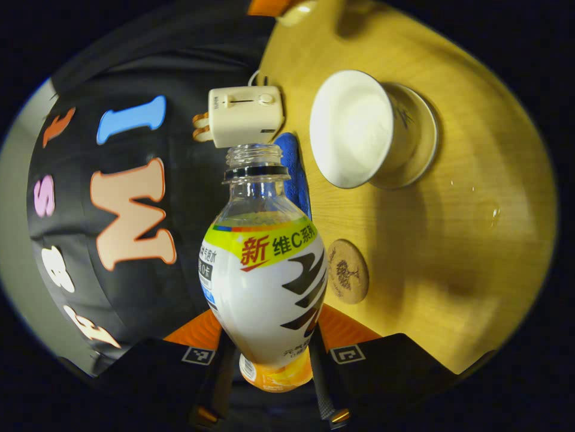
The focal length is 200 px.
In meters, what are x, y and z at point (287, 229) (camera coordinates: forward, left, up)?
(0.075, 0.000, -0.006)

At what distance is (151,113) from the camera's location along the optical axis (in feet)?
1.42

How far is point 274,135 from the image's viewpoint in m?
0.41

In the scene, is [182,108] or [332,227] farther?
[182,108]

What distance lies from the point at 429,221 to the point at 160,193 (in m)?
0.59

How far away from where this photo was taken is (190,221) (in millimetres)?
494

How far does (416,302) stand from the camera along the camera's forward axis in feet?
0.39

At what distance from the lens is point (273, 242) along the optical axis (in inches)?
2.79

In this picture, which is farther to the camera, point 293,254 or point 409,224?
point 409,224

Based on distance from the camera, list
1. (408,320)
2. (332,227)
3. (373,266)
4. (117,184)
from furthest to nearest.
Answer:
(117,184) > (332,227) > (373,266) > (408,320)

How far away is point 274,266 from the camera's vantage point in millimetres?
68

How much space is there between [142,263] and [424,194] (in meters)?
0.65

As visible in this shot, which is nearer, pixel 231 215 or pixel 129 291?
pixel 231 215

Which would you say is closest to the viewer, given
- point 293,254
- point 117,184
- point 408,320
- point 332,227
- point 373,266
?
point 293,254

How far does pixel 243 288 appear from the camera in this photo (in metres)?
0.07

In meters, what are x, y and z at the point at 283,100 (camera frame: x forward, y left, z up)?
(0.334, 0.003, 0.274)

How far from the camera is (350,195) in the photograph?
19.8 centimetres

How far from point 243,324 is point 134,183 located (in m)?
0.58

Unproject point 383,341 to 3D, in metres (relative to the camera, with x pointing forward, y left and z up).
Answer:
(0.063, -0.047, -0.066)

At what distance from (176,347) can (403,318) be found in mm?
181

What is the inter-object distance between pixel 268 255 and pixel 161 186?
0.54m

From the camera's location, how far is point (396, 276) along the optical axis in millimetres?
144

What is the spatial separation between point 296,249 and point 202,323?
0.251ft
